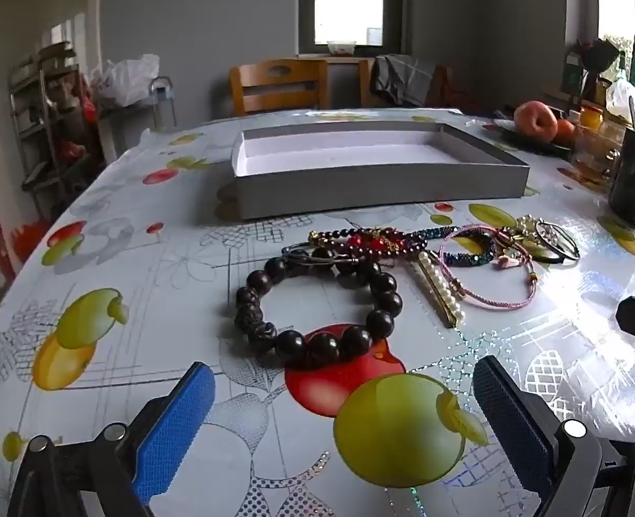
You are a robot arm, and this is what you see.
Camera distance of the surface at (229, 23)?
about 106.9 cm
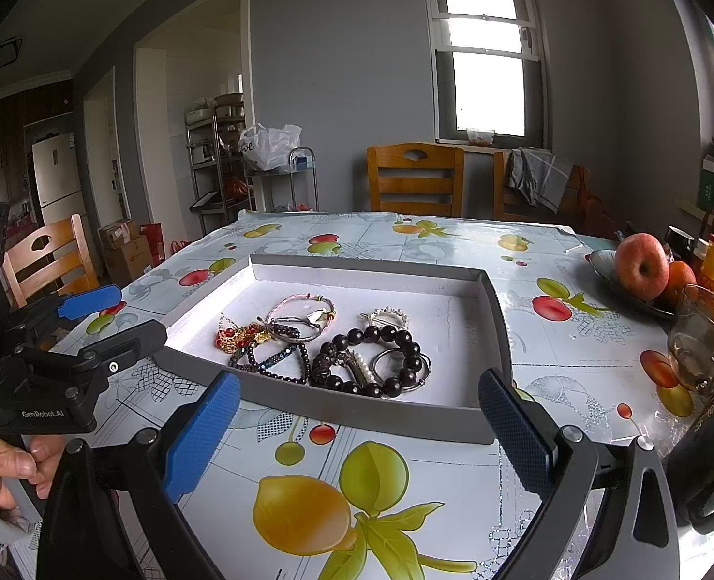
Camera distance of the surface at (369, 79)?
about 109.9 cm
